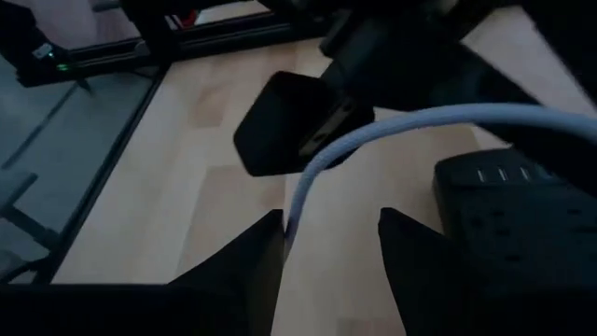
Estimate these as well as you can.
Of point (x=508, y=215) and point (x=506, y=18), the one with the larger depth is point (x=506, y=18).
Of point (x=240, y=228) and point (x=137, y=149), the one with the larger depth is point (x=137, y=149).
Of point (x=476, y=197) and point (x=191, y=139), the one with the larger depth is point (x=191, y=139).
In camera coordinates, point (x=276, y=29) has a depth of 435 mm.
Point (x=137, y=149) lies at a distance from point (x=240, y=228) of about 181 mm.
